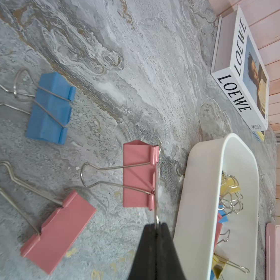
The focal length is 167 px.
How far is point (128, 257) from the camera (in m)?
0.185
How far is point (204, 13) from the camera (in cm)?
34.8
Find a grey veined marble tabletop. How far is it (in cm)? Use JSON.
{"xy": [102, 34], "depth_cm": 18.2}
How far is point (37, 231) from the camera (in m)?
0.123
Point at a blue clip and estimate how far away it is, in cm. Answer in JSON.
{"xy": [49, 106], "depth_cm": 12.7}
